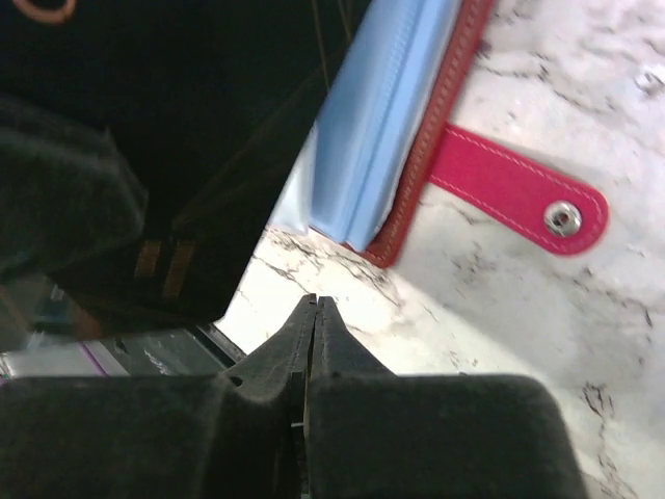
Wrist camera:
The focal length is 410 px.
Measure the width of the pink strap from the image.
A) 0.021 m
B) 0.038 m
A) 0.021 m
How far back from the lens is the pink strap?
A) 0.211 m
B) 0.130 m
B) 0.130 m
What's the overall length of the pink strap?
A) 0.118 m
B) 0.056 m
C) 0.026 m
B) 0.056 m
